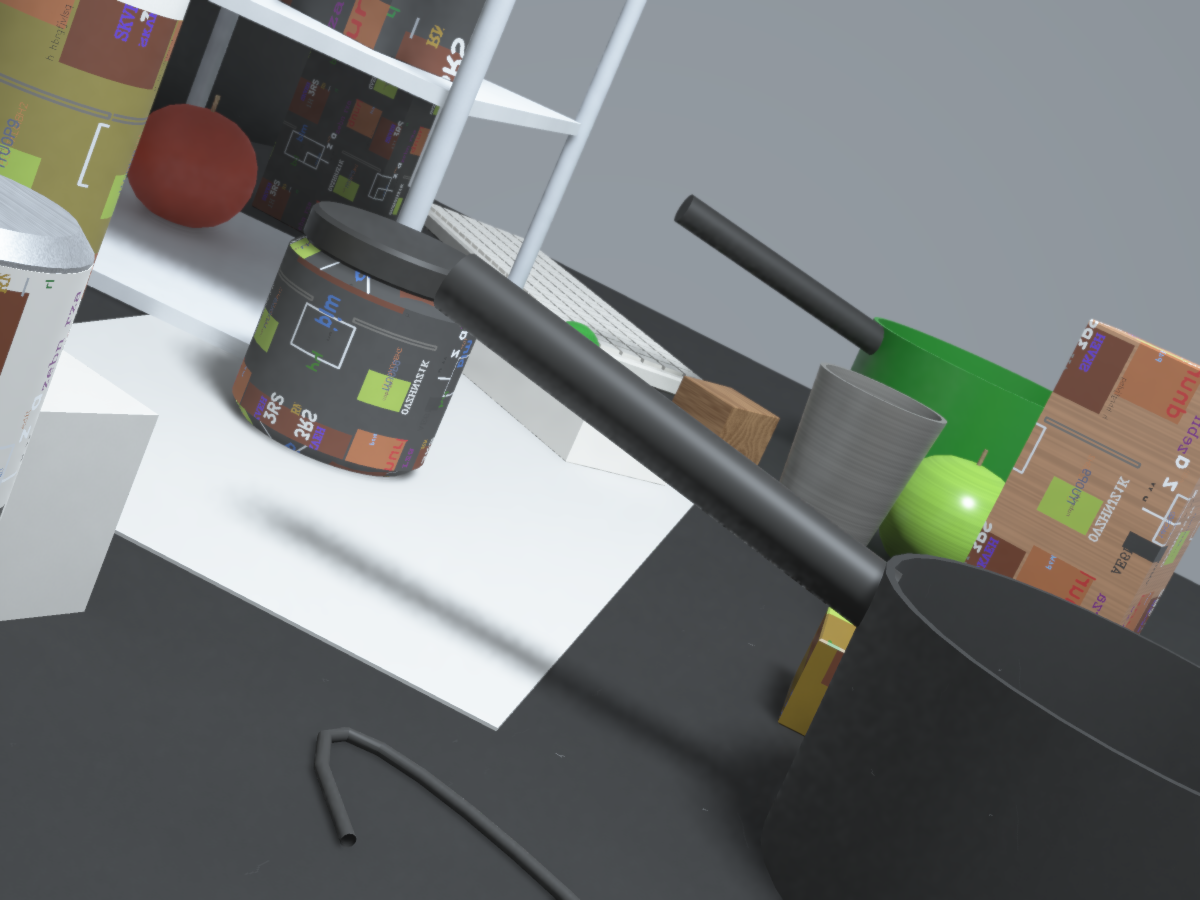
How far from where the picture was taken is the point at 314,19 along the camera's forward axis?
815mm

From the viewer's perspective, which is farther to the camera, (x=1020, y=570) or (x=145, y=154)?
(x=145, y=154)

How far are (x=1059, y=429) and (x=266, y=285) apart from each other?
0.457 meters

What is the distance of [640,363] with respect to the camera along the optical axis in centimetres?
115.8

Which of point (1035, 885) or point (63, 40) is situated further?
point (63, 40)

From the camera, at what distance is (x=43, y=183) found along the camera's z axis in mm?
539

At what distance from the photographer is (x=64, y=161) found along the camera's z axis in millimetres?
540

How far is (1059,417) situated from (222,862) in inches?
16.75

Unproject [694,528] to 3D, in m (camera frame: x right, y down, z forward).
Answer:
(0.050, 0.041, 0.828)

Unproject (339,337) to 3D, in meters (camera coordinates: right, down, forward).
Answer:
(-0.107, -0.046, 0.642)

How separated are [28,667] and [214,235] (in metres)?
0.598

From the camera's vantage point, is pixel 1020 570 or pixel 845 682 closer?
pixel 845 682

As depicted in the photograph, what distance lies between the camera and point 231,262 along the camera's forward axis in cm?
91.2

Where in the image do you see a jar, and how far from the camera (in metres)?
(355, 344), 0.642 metres

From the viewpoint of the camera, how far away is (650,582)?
0.704 m

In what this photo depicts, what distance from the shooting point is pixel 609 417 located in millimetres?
496

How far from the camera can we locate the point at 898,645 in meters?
0.446

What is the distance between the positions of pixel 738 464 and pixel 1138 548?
0.778 ft
